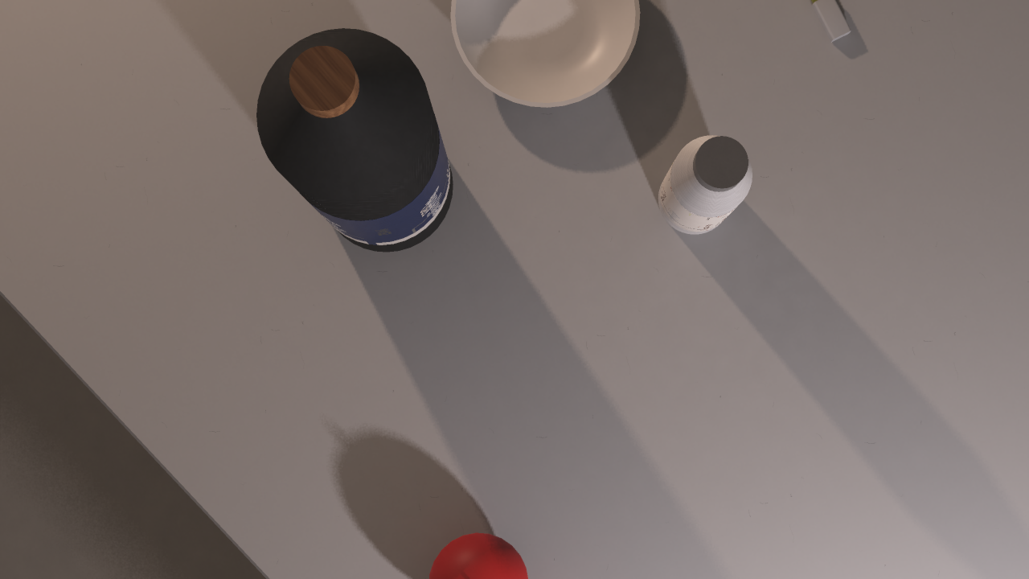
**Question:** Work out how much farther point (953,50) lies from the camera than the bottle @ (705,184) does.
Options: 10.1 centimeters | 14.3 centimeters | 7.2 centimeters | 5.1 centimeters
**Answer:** 14.3 centimeters

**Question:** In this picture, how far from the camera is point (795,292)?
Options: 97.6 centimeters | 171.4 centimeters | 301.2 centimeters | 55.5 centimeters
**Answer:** 97.6 centimeters

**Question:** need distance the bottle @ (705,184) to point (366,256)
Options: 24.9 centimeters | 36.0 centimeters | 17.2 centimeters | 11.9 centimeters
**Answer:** 24.9 centimeters

